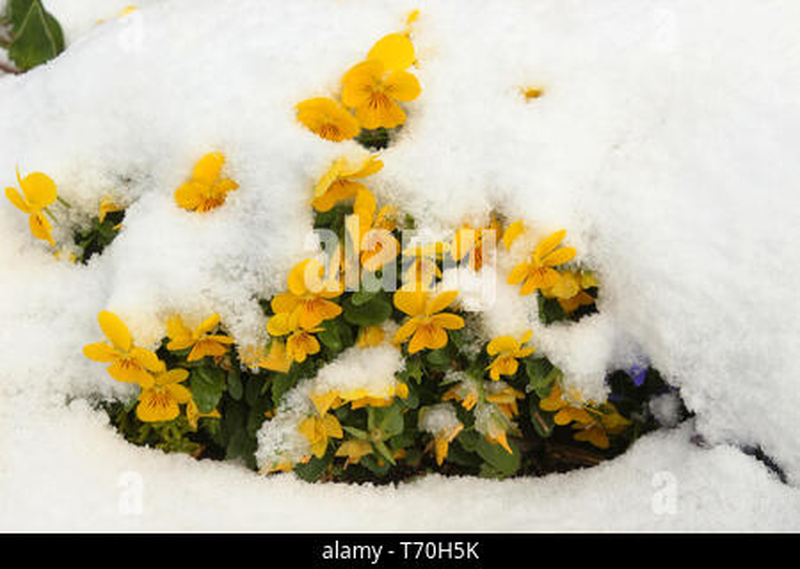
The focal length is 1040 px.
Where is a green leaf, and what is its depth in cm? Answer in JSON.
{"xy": [367, 312], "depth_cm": 48.2}
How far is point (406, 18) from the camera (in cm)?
54.1
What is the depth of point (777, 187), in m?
0.478
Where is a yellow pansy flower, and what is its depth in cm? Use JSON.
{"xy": [383, 84], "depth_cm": 47.6}
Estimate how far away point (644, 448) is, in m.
0.512
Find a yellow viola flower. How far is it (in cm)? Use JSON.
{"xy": [372, 232], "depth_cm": 46.7}
